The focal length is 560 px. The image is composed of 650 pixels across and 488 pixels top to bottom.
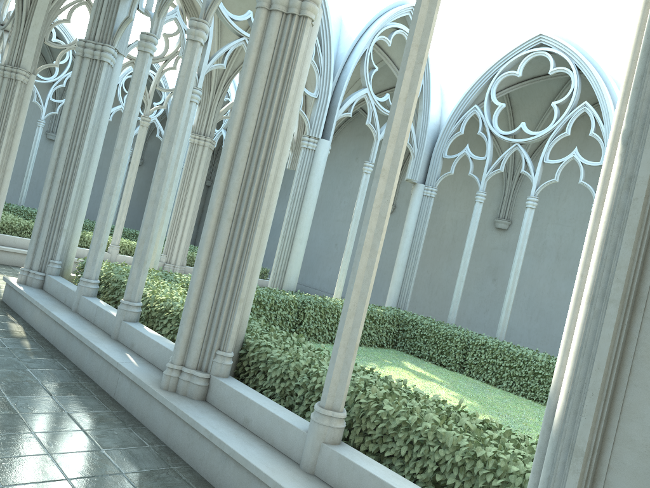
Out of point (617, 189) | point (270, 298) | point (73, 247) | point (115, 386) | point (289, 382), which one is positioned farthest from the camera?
point (270, 298)

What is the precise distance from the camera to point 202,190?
15.2 metres

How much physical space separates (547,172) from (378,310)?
7.68 metres

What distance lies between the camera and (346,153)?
2268cm

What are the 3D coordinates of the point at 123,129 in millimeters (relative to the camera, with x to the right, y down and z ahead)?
(-2600, -1478, 7263)

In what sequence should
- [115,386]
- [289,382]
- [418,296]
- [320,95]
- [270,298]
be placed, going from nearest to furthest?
[289,382]
[115,386]
[270,298]
[320,95]
[418,296]

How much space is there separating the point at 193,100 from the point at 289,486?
7510 mm

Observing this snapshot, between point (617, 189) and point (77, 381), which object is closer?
point (617, 189)

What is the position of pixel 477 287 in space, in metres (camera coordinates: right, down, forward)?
(4.73, 1.35, 17.44)

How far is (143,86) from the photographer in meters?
7.36

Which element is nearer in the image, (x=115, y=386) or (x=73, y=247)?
(x=115, y=386)

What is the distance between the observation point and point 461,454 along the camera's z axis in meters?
3.53

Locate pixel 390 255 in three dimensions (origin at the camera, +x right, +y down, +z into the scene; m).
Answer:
(2.35, 0.40, 20.13)

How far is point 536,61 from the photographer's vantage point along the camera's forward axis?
45.0ft

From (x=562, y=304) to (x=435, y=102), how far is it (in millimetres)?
6517

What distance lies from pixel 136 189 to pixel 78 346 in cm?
2215

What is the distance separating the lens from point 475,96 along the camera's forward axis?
13.8 m

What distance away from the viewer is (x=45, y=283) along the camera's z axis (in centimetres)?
818

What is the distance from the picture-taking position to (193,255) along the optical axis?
53.0ft

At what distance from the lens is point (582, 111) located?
11798 millimetres

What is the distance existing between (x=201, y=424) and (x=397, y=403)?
59.3 inches

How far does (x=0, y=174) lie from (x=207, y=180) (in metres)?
17.9
